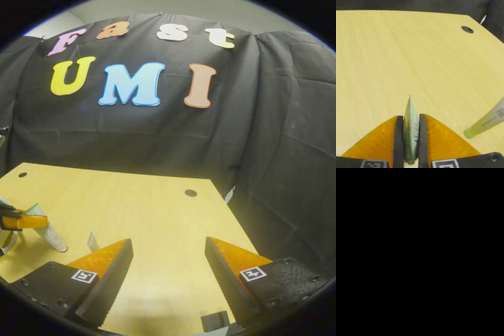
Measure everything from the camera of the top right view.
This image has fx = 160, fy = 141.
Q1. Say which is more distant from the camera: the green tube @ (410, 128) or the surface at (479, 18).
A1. My answer is the surface at (479, 18).

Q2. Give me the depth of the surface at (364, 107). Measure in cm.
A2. Approximately 28.3 cm.

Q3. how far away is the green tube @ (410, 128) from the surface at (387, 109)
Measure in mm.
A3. I get 189 mm.

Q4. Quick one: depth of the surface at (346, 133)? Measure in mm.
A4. 239 mm.

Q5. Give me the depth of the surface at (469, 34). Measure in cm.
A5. Approximately 63.7 cm.

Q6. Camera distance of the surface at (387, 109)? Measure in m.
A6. 0.299 m, roughly.

